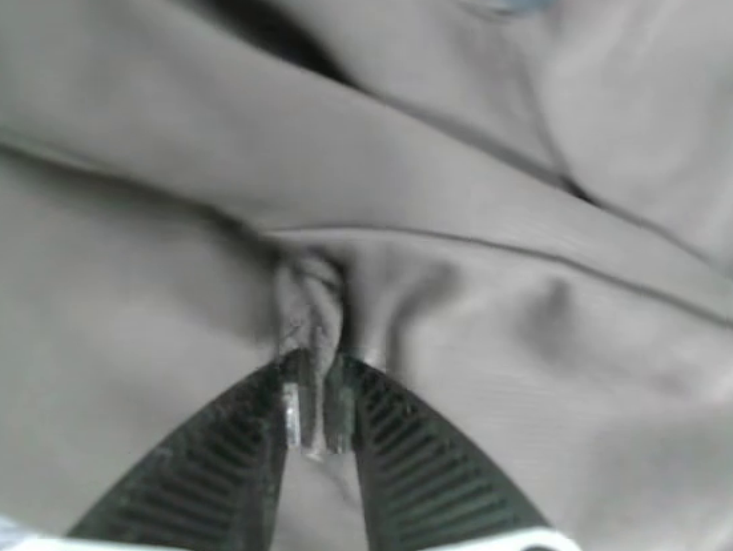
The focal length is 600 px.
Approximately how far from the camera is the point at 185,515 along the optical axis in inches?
3.30

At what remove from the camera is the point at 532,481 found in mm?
149

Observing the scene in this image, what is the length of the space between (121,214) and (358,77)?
57 millimetres

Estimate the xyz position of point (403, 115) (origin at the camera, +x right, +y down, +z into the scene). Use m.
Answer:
(0.008, -0.033, 0.123)

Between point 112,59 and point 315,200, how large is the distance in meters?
0.047

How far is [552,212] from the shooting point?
129mm

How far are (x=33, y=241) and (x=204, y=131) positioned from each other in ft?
0.140

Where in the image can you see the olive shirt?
[519,344]

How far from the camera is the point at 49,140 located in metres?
0.120

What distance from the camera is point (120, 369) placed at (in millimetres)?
132

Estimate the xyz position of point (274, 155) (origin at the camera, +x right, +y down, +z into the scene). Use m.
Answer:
(-0.019, -0.024, 0.122)

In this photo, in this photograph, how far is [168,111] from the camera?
11.8 centimetres

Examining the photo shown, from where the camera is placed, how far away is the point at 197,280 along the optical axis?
129 millimetres

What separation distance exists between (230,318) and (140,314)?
0.019 metres

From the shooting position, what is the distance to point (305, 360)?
0.120 meters

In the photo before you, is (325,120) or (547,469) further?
(547,469)

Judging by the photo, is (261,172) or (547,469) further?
(547,469)
